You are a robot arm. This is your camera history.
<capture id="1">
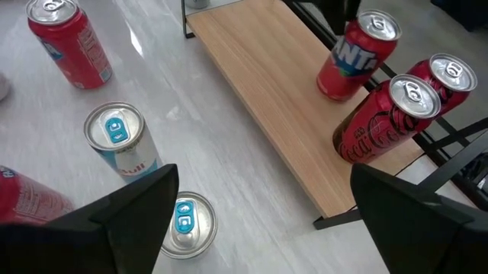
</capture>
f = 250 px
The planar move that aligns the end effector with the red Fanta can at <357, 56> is 14 cm to the right and 4 cm up.
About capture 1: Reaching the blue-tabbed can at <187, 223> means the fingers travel 6 cm to the left, 8 cm down and 7 cm forward.
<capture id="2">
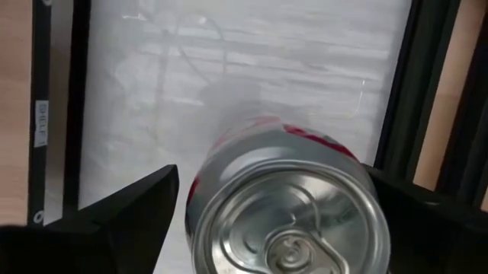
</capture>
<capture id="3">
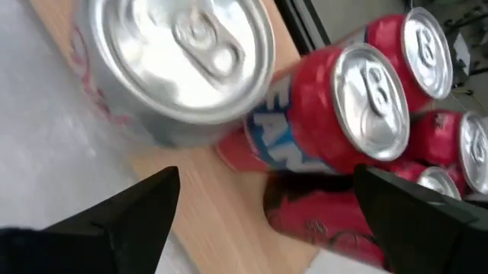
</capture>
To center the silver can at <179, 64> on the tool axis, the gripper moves 4 cm to the left and 5 cm up.
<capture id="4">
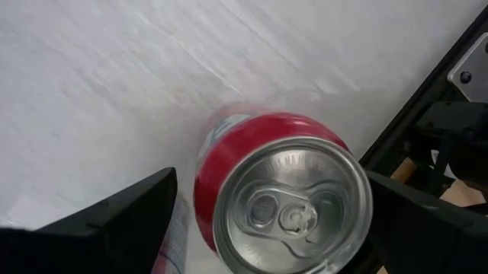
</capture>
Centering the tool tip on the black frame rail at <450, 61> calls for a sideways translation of 17 cm to the right.
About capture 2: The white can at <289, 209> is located 3 cm from the end effector's fingertips.
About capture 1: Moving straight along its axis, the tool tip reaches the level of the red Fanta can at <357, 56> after 24 cm.
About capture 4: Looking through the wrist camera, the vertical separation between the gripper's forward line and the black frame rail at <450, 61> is 4 cm up.
